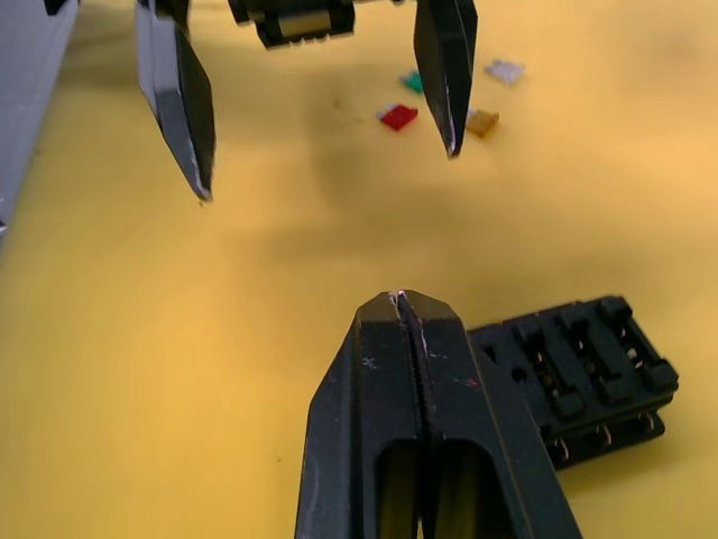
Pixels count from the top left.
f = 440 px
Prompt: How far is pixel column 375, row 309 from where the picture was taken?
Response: Looks like 83 millimeters.

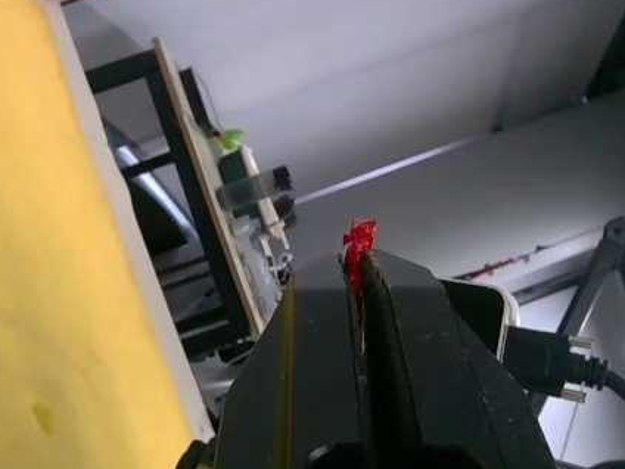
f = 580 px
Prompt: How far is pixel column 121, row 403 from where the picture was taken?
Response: Looks like 443 millimeters.

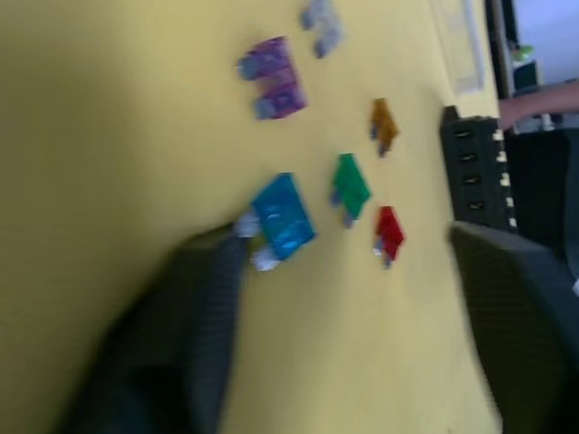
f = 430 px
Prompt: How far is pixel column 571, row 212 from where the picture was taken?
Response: Looks like 823 millimeters.

